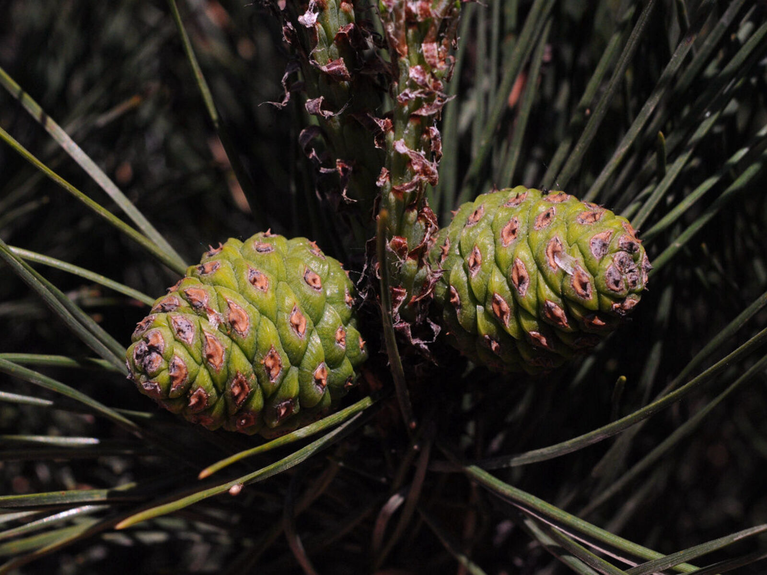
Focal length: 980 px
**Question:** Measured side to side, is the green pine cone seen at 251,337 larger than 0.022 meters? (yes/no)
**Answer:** yes

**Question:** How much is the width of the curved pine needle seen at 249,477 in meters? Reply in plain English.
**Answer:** Somewhere near 0.002 meters.

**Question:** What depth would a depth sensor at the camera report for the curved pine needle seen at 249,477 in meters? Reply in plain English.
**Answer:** I'd say 0.183 meters.

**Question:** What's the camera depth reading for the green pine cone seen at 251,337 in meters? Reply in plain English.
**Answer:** It's 0.191 meters away.

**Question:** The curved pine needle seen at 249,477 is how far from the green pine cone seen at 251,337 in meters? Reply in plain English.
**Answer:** I'd say 0.027 meters.

